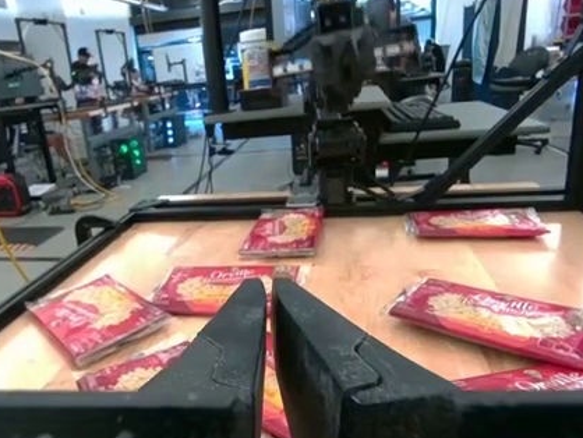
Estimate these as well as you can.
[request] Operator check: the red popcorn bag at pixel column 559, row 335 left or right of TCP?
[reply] right
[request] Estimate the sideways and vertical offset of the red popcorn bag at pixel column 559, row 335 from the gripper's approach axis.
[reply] right 25.5 cm and down 15.4 cm
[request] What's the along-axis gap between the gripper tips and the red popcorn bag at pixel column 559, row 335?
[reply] 21.4 cm
